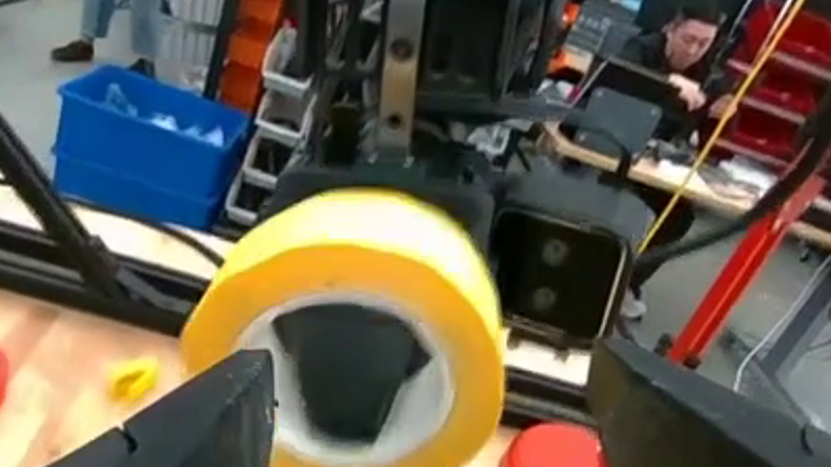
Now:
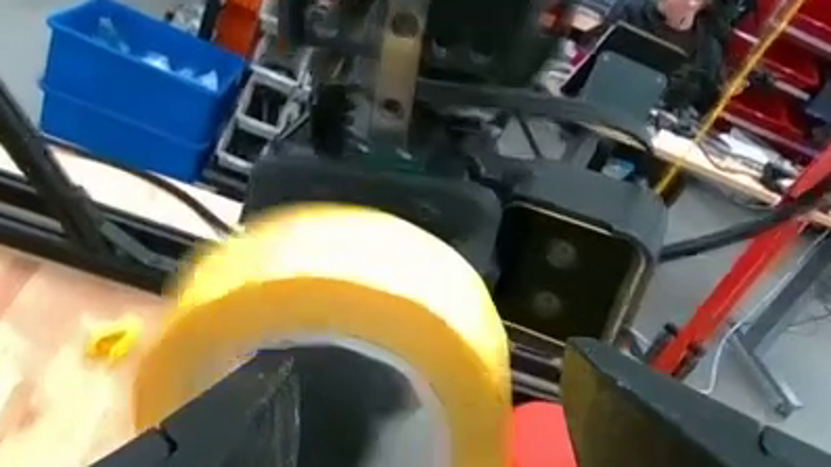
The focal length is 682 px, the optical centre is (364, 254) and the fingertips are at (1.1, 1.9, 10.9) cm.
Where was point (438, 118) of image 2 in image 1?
[438, 142]
